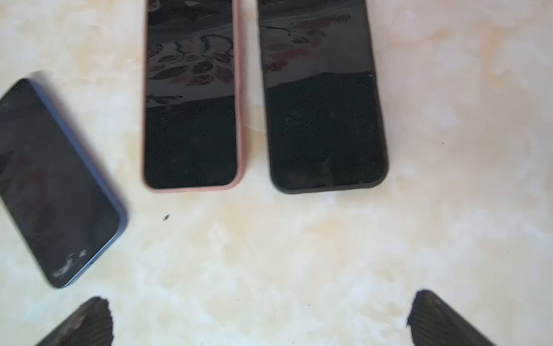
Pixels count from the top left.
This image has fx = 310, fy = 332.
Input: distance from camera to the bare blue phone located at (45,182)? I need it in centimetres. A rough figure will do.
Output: Close to 22 centimetres.
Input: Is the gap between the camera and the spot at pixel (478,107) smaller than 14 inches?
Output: Yes
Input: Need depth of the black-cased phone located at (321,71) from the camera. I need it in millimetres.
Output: 200 millimetres.
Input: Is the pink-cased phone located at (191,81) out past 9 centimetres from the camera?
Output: Yes
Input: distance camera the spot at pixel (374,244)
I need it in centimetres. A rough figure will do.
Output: The camera is 20 centimetres from the spot at pixel (374,244).
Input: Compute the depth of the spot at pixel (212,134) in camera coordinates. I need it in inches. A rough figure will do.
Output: That's 8 inches.
